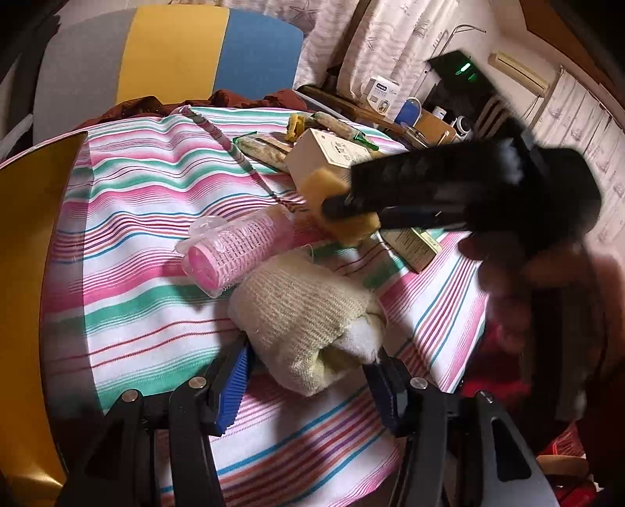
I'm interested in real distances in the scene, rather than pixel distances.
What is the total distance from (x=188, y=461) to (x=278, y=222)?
0.447 ft

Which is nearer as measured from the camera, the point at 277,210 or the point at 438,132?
the point at 277,210

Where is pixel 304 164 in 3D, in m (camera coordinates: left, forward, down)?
(0.002, 0.218, -0.106)

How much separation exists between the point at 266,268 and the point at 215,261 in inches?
1.06

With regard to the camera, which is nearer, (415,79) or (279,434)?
(279,434)

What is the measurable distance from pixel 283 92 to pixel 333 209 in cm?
53.3

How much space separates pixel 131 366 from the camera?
3.51 inches

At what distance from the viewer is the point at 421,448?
4.7 centimetres

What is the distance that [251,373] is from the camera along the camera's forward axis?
11.6 cm

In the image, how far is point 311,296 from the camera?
9.8 centimetres

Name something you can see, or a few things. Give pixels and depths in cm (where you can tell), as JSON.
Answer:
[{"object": "yellow tray", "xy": [24, 273]}, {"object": "pink mesh roller", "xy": [238, 246]}, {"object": "striped tablecloth", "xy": [149, 203], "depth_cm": 16.2}, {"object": "rolled cream knit cloth", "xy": [305, 316], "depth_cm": 9.4}]

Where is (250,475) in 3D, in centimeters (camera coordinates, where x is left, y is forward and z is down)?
(2.7, 8.0, 9.5)

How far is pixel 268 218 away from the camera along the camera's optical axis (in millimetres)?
148

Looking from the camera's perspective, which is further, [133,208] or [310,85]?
[310,85]

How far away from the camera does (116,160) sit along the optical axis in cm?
17.6

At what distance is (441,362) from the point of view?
166 mm

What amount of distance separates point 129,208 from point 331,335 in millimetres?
179

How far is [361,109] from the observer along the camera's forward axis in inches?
38.52
